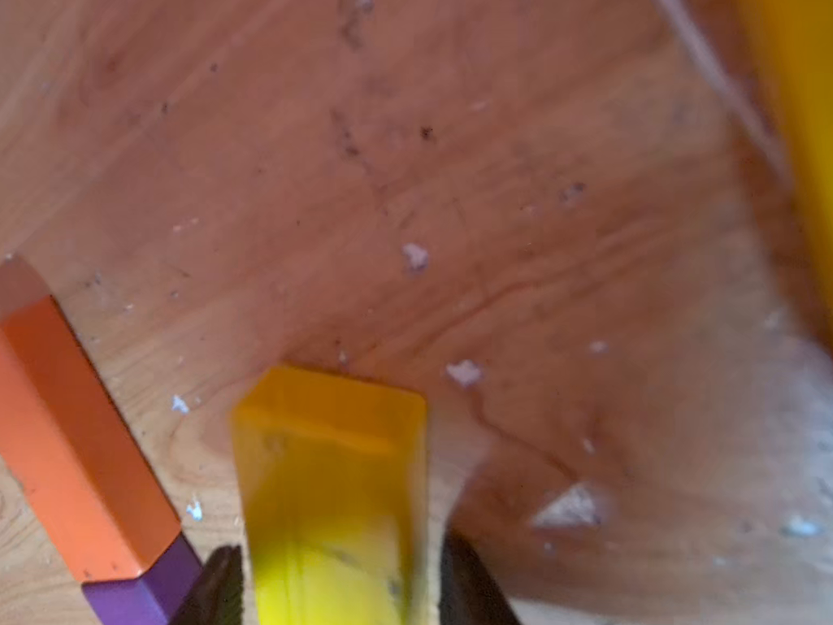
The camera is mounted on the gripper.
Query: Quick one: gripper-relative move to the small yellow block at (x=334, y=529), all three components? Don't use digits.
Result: left zero centimetres, up two centimetres and back one centimetre
